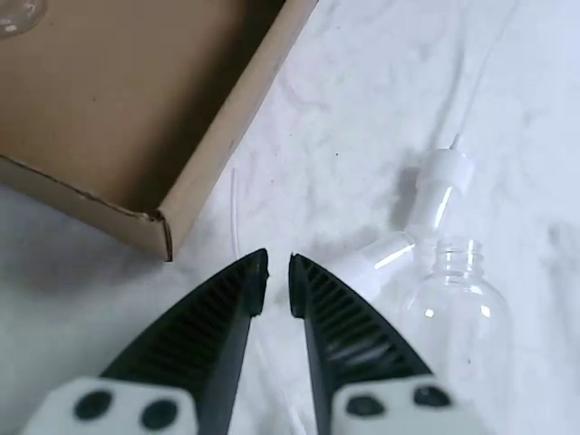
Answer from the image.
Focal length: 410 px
**Tell me the distance from the camera to point <532, 93>. (Unit: centimetres) Return JSON.**
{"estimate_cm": 26.7}

**Now find how far the uncapped bottle @ <454, 308> is from point <235, 276>. (Unit: centimetres) Return JSON.**
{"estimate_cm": 12.7}

**What's the depth to the uncapped bottle @ <454, 308>, in centimetres? Return JSON.**
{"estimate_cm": 20.2}

**Say the depth of point <473, 24>. (Unit: centimetres) Return JSON.**
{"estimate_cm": 27.3}

